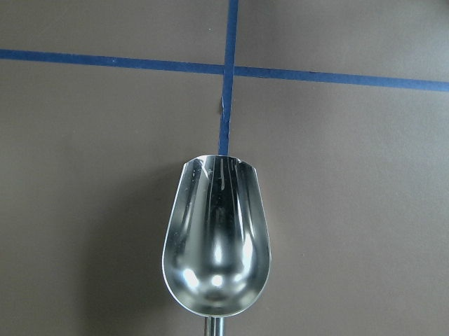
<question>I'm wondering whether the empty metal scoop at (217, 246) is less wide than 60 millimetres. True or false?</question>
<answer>False.</answer>
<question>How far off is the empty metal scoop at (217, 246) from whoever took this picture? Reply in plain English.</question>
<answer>About 306 millimetres.</answer>
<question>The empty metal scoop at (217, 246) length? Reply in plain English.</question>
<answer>Maybe 151 millimetres.</answer>
